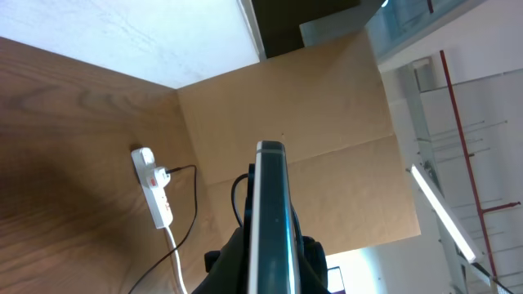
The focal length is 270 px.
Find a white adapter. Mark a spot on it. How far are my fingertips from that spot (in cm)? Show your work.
Where the fingertips would meet: pixel (260, 241), depth ≈ 9.5 cm
White adapter: pixel (153, 176), depth ≈ 63.0 cm
Forward = object depth - fingertip depth = 63.0 - 9.5 = 53.5 cm
Right of the fingertips ≈ -26.2 cm
Down from the fingertips ≈ 3.7 cm
Straight-line distance = √(forward² + right² + down²) = √(53.5² + (-26.2)² + 3.7²) = 59.7 cm
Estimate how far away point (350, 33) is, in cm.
96.1
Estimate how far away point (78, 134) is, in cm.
50.0
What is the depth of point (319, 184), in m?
1.03
